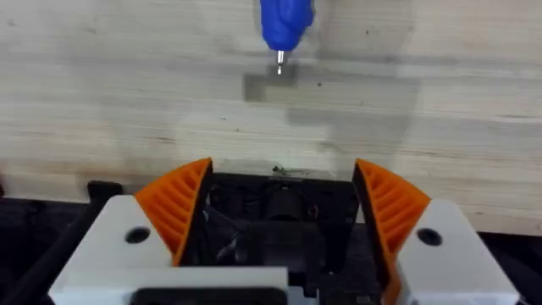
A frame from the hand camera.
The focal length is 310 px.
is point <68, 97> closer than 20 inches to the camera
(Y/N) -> Y
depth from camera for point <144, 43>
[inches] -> ~13.2 inches
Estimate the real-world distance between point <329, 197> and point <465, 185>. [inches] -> ~7.4 inches
